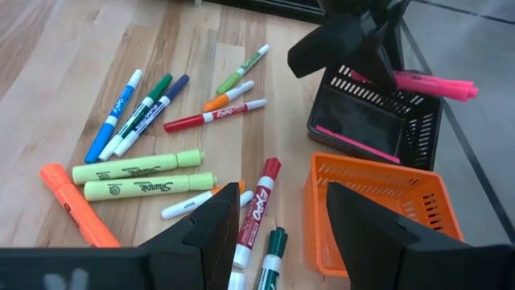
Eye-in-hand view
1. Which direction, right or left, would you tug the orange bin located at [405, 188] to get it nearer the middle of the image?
left
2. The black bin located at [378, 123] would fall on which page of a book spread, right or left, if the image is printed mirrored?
left
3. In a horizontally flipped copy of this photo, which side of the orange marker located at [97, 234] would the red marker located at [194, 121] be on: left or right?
left
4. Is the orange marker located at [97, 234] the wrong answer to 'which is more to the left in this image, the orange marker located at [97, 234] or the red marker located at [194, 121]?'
no
